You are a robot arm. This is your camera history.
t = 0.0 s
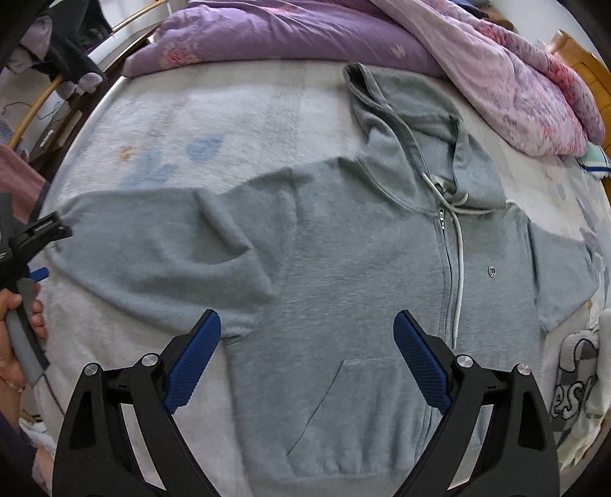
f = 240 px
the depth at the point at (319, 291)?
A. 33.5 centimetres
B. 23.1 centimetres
B.
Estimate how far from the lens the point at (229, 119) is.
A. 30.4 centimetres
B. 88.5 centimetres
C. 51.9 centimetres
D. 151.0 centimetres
A.
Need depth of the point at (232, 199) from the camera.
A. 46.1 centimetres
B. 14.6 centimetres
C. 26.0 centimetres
C.
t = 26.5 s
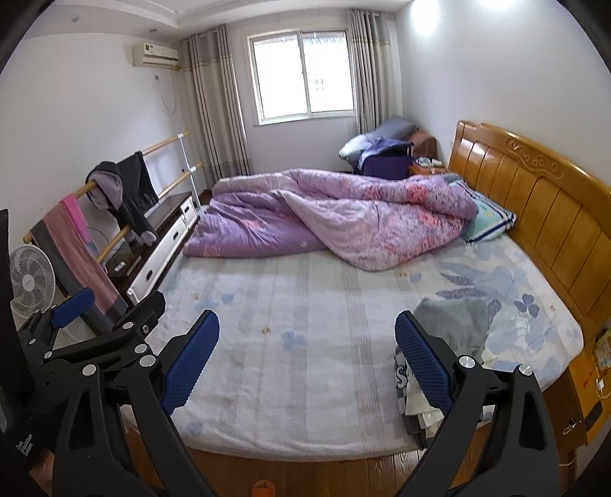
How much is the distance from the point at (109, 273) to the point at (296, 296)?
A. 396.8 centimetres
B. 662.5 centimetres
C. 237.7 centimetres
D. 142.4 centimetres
D.
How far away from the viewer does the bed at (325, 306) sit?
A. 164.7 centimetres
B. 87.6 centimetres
B.
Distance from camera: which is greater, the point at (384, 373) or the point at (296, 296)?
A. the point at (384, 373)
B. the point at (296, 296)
B.
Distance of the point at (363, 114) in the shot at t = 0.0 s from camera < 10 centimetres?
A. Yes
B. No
B.
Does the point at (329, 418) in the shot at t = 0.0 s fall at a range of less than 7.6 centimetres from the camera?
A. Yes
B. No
B.
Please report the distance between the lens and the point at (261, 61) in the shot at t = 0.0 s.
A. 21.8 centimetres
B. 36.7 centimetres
B.
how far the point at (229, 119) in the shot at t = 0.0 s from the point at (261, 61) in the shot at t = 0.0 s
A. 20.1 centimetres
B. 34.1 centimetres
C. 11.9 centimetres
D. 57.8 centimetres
A.
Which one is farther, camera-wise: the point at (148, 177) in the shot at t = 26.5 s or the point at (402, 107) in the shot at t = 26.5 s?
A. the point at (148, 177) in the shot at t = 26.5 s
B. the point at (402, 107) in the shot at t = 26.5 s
B.
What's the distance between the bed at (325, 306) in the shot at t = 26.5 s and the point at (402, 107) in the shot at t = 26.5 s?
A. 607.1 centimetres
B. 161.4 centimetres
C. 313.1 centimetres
C.
